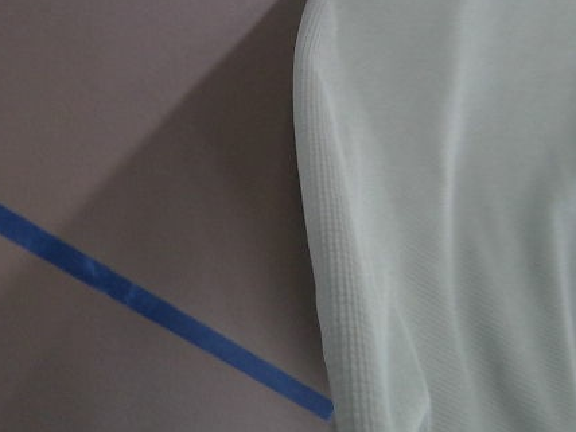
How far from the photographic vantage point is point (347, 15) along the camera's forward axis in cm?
28.5

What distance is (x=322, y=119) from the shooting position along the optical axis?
266mm

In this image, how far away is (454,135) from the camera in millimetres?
318

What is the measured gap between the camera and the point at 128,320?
276 millimetres

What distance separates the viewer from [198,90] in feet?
0.878

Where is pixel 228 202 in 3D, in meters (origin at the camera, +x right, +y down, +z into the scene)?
(-0.027, -0.006, 0.281)

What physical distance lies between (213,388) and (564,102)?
245mm

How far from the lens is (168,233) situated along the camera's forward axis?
274mm

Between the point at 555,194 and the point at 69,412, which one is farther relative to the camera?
the point at 555,194

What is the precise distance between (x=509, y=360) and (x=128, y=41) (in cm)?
26.2

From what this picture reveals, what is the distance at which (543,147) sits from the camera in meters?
0.346

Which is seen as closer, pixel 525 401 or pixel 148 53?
pixel 148 53

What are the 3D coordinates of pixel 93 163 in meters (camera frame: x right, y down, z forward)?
(-0.078, -0.021, 0.258)

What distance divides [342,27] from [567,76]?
146 mm

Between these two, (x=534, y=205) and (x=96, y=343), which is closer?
(x=96, y=343)

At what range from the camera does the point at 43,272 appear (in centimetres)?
25.8

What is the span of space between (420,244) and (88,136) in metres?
0.166

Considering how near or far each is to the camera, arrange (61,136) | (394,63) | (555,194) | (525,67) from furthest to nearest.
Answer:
1. (555,194)
2. (525,67)
3. (394,63)
4. (61,136)

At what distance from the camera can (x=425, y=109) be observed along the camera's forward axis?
0.308 meters

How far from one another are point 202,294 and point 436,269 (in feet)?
0.395

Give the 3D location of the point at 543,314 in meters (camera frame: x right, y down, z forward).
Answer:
(0.150, 0.058, 0.363)

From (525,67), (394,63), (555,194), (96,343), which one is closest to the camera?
(96,343)

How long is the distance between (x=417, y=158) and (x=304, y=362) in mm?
116
